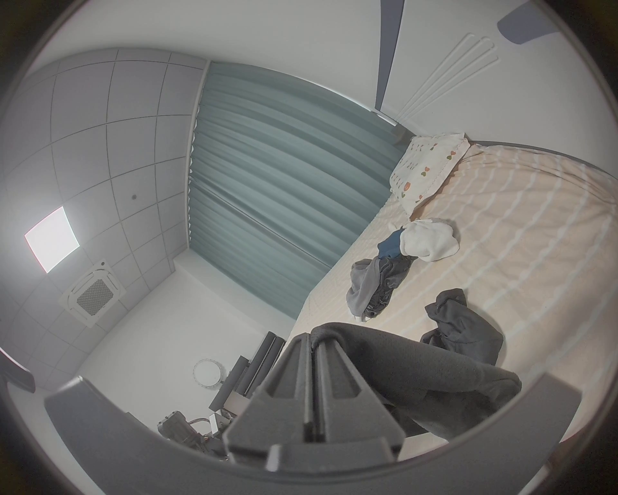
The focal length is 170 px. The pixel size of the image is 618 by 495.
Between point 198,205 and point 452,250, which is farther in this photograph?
point 198,205

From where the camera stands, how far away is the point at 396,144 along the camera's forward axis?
1232 millimetres

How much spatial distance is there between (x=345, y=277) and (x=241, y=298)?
2.499 metres

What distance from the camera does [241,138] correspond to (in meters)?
1.626

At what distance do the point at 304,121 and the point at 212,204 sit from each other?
1780 mm

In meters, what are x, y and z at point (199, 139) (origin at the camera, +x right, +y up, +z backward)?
(-1.474, 1.462, -1.768)

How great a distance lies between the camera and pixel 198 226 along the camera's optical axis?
105.84 inches

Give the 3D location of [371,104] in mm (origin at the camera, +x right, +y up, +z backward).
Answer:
(466, 1058, -953)

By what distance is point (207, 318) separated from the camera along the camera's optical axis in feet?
9.095

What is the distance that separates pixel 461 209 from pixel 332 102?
1.472 meters

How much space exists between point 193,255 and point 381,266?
144.92 inches

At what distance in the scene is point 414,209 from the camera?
24.70 inches

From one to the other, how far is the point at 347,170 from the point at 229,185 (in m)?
1.511

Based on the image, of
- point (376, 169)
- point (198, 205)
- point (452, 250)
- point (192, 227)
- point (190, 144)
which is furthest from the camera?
point (192, 227)

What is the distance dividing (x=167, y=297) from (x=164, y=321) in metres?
0.492

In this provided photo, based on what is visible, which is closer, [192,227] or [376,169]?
[376,169]

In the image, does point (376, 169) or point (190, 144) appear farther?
point (190, 144)

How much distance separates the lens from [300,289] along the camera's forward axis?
2637 mm

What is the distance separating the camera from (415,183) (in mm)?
626

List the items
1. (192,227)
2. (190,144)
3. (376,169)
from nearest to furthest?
(376,169) < (190,144) < (192,227)

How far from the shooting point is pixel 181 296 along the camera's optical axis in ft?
9.138

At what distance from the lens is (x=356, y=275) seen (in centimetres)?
62.4

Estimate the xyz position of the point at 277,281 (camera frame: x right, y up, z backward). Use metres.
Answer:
(-0.512, -0.559, -2.722)
